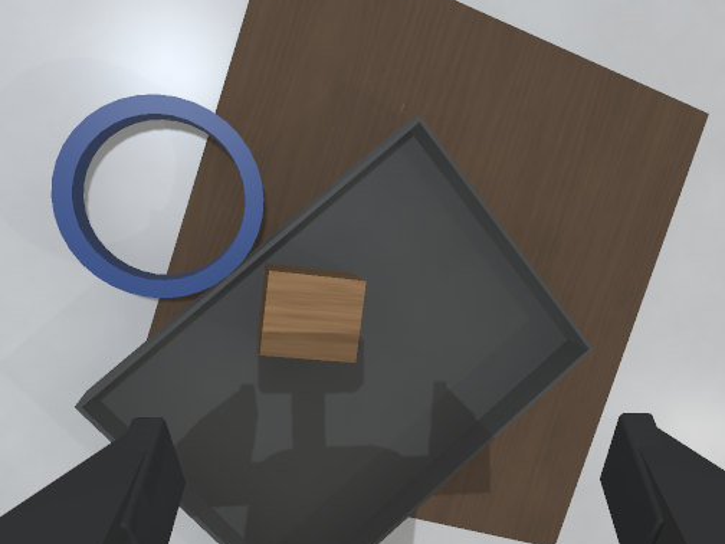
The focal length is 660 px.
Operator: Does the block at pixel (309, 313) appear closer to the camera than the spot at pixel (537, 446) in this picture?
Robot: Yes.
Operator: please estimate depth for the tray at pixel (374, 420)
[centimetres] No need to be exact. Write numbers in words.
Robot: Thirty-six centimetres.
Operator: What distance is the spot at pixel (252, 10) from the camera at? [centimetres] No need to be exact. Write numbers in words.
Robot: Thirty-three centimetres.
